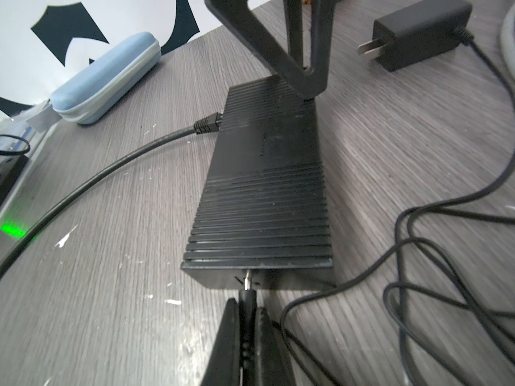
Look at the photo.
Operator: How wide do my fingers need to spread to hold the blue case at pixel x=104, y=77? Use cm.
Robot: I'd say 6.4 centimetres.
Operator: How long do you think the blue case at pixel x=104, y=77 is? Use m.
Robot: Maybe 0.173 metres.
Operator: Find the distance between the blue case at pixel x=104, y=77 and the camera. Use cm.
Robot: It's about 29.3 centimetres away.
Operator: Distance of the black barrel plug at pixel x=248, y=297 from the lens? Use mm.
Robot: Around 91 millimetres.
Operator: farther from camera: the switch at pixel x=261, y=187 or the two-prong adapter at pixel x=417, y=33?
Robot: The two-prong adapter is farther.
